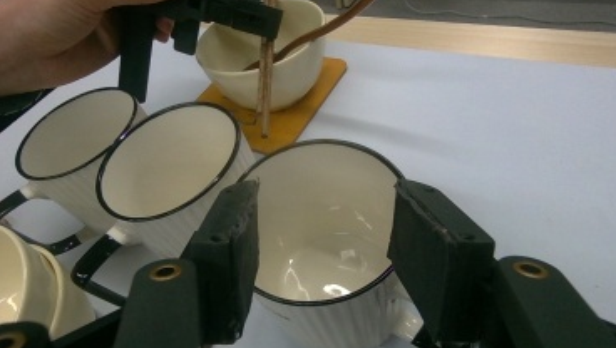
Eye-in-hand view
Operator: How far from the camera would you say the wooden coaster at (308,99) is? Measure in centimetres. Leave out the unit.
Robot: 35.6
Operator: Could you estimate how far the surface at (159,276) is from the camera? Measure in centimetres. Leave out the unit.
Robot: 6.6
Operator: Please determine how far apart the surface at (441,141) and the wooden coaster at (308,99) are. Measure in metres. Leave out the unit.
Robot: 0.130
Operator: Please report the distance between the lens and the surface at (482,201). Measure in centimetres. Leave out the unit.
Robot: 25.6
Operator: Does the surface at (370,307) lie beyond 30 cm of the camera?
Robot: no
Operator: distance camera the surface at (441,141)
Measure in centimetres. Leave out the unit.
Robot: 29.7
